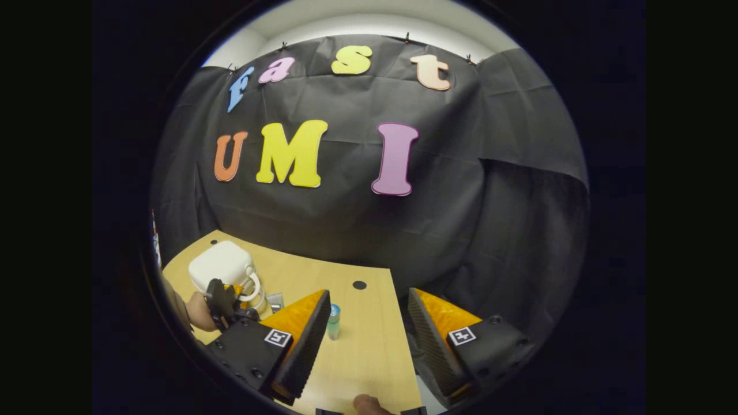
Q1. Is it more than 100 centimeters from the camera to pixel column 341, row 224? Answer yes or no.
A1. No

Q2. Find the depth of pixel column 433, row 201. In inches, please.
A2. 29.5

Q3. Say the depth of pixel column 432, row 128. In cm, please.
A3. 65.7

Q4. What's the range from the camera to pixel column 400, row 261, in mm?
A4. 800

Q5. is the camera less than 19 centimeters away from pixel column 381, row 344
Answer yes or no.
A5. No

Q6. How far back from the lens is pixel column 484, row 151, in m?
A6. 0.707

